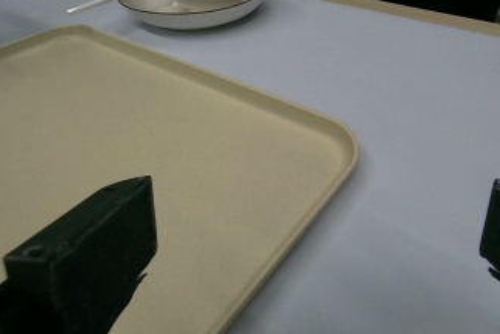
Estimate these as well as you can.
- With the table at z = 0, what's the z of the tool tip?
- 79 millimeters
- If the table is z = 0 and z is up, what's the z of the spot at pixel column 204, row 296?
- 0 millimeters
